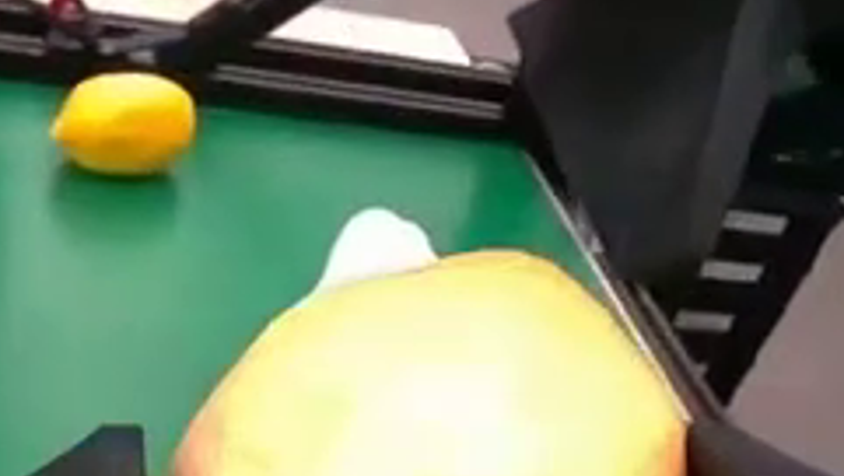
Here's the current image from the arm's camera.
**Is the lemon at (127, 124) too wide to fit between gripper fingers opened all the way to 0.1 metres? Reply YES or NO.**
NO

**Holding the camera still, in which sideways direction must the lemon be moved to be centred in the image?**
right

